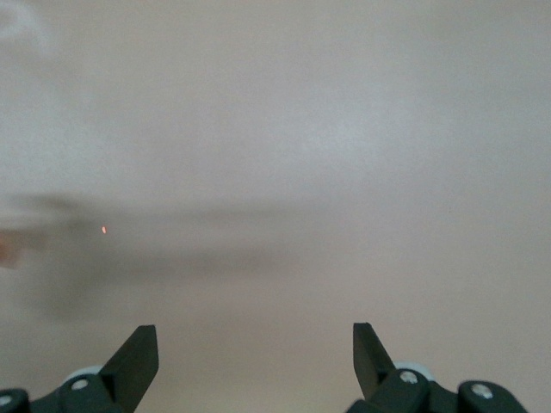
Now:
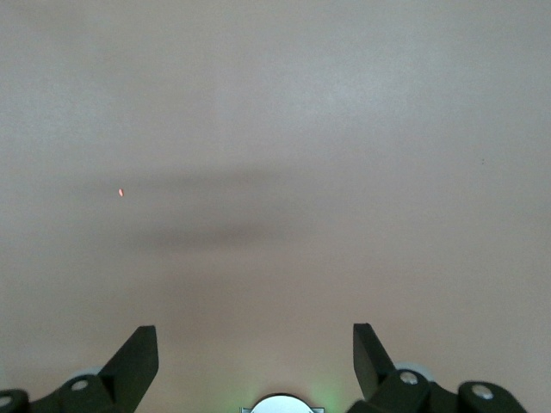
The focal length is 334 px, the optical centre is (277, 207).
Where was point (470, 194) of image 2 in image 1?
[438, 241]
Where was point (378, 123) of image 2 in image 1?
[349, 172]
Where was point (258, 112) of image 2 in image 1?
[237, 159]
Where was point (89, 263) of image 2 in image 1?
[67, 299]
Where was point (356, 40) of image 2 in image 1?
[328, 97]
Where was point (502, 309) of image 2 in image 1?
[476, 357]
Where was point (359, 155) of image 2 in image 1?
[331, 201]
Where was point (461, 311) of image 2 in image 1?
[435, 357]
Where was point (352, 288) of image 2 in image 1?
[326, 331]
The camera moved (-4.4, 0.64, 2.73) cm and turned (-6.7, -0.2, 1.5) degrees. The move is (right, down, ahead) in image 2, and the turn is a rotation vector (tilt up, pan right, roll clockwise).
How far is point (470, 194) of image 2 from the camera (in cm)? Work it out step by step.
In image 1: (438, 241)
Lens distortion: small
Corrected for the turn = (438, 241) rotated by (6.7, 0.2, -1.5) degrees = (439, 198)
Shift in x = 439 − 470 = -31 px
Pixels from centre = 439 − 277 = 162 px
Depth = (focal length × move right − pixels from centre × move ahead) ÷ shift = (334 × (-4.4) − 162 × 2.73) ÷ (-31) = (-1469.6 − 442.26) ÷ (-31) = -1911.86 ÷ (-31) = 61.7 cm
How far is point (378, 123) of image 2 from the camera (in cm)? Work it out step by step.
In image 1: (349, 172)
Lens distortion: small
Corrected for the turn = (349, 172) rotated by (6.7, 0.2, -1.5) degrees = (350, 130)
Shift in x = 350 − 378 = -28 px
Pixels from centre = 350 − 277 = 73 px
Depth = (focal length × move right − pixels from centre × move ahead) ÷ shift = (334 × (-4.4) − 73 × 2.73) ÷ (-28) = (-1469.6 − 199.29) ÷ (-28) = -1668.89 ÷ (-28) = 59.6 cm
